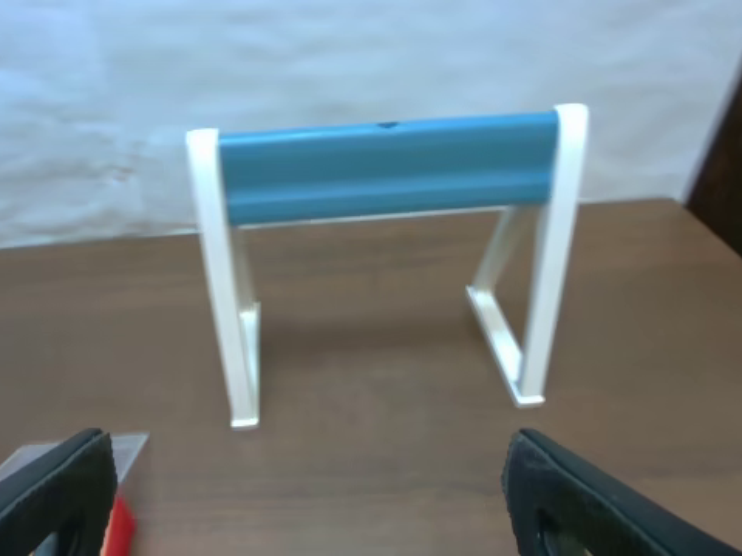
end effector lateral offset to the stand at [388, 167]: right by 0.06 metres
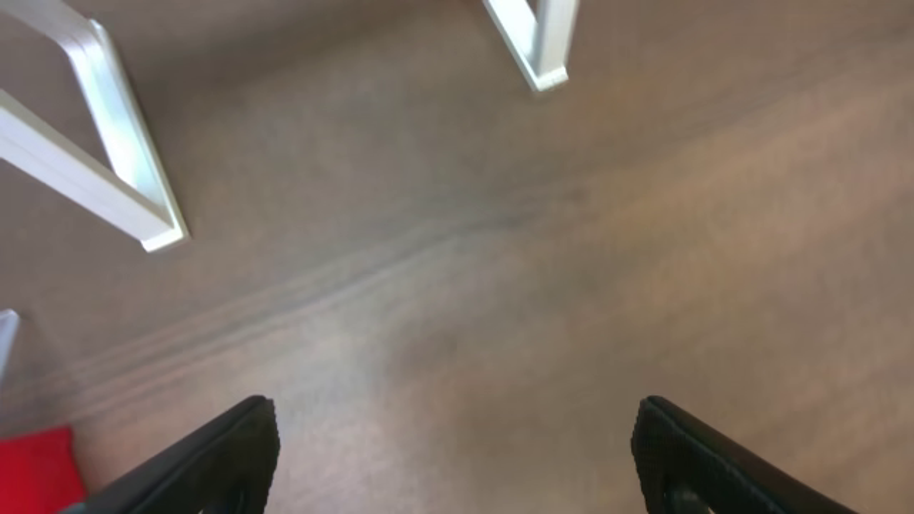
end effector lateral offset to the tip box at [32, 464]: left by 0.23 metres
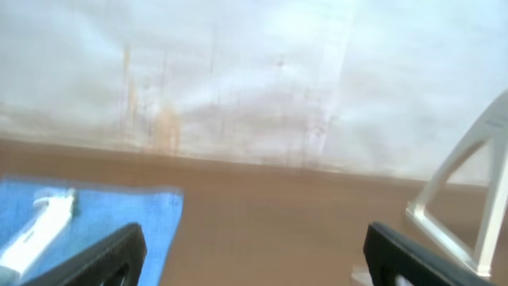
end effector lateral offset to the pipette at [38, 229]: left by 0.28 metres
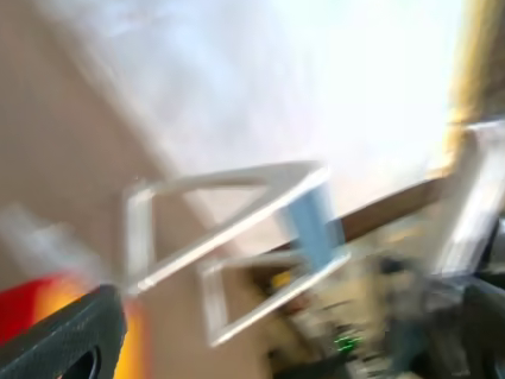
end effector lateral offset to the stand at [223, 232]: left by 0.10 metres
